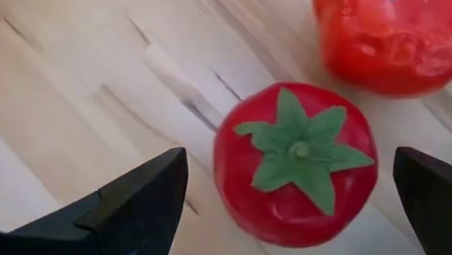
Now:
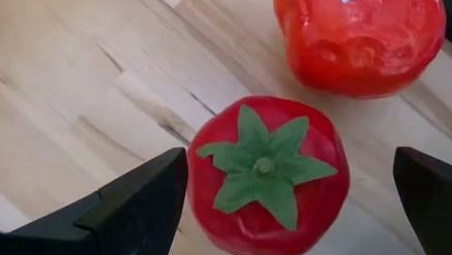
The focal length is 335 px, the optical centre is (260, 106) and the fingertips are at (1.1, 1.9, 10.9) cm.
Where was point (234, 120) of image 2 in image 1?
[273, 101]
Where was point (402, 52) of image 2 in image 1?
[441, 53]
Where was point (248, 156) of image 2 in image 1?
[285, 139]
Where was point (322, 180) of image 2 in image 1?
[357, 170]
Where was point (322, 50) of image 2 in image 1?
[362, 43]
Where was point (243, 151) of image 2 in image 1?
[281, 133]
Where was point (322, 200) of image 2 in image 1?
[353, 190]
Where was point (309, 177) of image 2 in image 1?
[346, 165]
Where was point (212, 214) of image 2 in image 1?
[243, 193]
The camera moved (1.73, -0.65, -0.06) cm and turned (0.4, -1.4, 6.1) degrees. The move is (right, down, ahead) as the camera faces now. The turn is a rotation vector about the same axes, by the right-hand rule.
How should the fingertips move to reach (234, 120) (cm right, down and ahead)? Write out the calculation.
Same point in image 1: (273, 101)
Lens distortion: small
With the camera's turn undone = (273, 101) rotated by (-0.4, 1.4, -6.1) degrees = (281, 102)
Disparity in x = 281 - 234 = 47 px
Pixels from centre = 281 - 260 = 21 px
Depth = (focal length * move right - pixels from centre * move ahead) / disparity = (335 * 1.73 - 21 * (-0.06)) / 47 = (579.55 - (-1.26)) / 47 = 580.81 / 47 = 12.4 cm
Right of the camera = (x - centre x) * depth / focal length = (234 - 260) * 12.4 / 335 = -1.0 cm
Down from the camera = (y - centre y) * depth / focal length = (120 - 106) * 12.4 / 335 = 0.5 cm
Offset = (right, down, depth) - fingertips = (-1.0, 0.5, 12.4) - (1.1, 1.9, 10.9) = (-2.1, -1.4, 1.5) cm
If I closed now, would that point be between the fingertips? no
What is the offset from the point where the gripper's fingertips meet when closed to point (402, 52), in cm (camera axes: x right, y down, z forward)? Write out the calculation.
Same point in image 1: (441, 53)
Lens distortion: small
With the camera's turn undone = (441, 53) rotated by (-0.4, 1.4, -6.1) degrees = (445, 35)
Disparity in x = 445 - 402 = 43 px
Pixels from centre = 445 - 260 = 185 px
Depth = (focal length * move right - pixels from centre * move ahead) / disparity = (335 * 1.73 - 185 * (-0.06)) / 43 = (579.55 - (-11.1)) / 43 = 590.65 / 43 = 13.7 cm
Right of the camera = (x - centre x) * depth / focal length = (402 - 260) * 13.7 / 335 = 5.8 cm
Down from the camera = (y - centre y) * depth / focal length = (52 - 106) * 13.7 / 335 = -2.2 cm
Offset = (right, down, depth) - fingertips = (5.8, -2.2, 13.7) - (1.1, 1.9, 10.9) = (4.7, -4.1, 2.8) cm
If I closed now, would that point be between the fingertips? no
